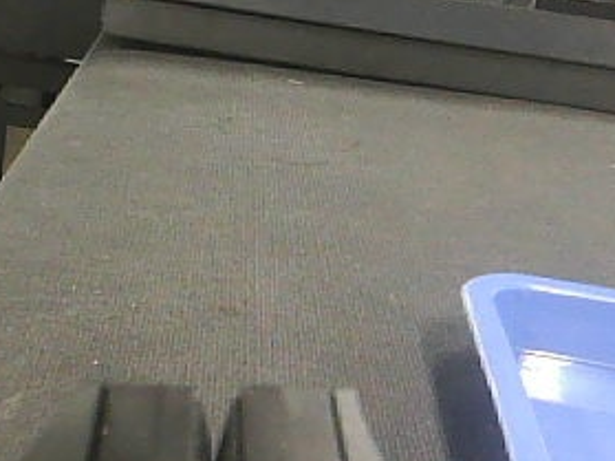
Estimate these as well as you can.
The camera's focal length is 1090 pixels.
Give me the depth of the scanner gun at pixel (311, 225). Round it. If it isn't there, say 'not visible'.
not visible
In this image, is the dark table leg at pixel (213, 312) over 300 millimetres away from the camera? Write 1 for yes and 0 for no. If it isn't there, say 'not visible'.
not visible
